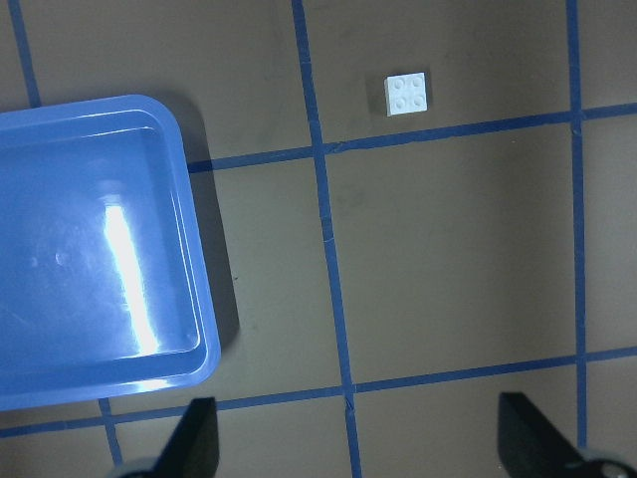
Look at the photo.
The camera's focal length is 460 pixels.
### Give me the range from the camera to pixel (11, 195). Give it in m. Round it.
Around 0.43 meters

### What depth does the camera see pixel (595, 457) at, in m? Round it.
Around 0.49 meters

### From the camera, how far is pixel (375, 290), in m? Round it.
Around 0.45 meters

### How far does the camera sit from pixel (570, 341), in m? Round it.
Around 0.46 meters

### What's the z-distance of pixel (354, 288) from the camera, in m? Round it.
Around 0.45 meters

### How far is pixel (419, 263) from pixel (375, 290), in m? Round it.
Around 0.05 meters

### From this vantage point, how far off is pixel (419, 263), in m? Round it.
Around 0.44 meters

